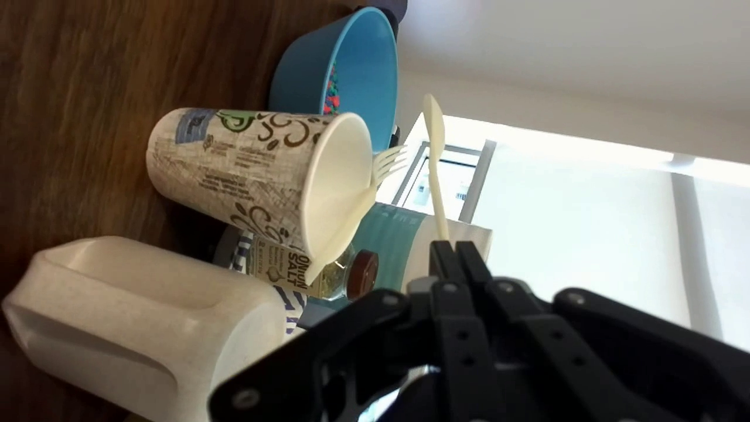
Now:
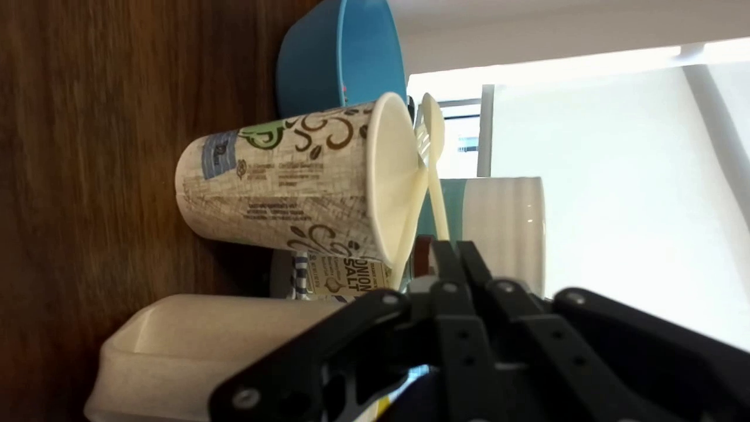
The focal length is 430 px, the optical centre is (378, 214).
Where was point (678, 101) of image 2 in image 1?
[659, 202]
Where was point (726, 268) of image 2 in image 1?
hidden
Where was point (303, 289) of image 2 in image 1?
[240, 267]
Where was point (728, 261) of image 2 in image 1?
hidden
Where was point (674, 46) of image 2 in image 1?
[668, 152]
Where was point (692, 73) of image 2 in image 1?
[678, 181]
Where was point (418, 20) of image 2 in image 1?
[443, 64]
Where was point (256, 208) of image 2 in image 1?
[210, 179]
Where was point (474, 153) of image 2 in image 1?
[462, 201]
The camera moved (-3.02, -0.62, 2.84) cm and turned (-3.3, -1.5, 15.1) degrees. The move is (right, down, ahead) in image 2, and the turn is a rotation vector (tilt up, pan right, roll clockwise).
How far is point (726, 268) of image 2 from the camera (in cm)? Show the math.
Same point in image 1: hidden, so can't triangulate
Depth ≈ 101.5 cm
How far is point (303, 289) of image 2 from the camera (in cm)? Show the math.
Same point in image 1: (240, 267)
Lens distortion: small
Corrected for the turn = (240, 267) rotated by (3.3, 1.5, -15.1) degrees = (268, 274)
Disparity in x = 268 - 303 = -35 px
Pixels from centre = 268 - 378 = -110 px
Depth = (focal length * move right - pixels from centre * move ahead) / disparity = (430 * (-3.02) - (-110) * 2.84) / (-35) = (-1298.6 - (-312.4)) / (-35) = -986.2 / (-35) = 28.2 cm
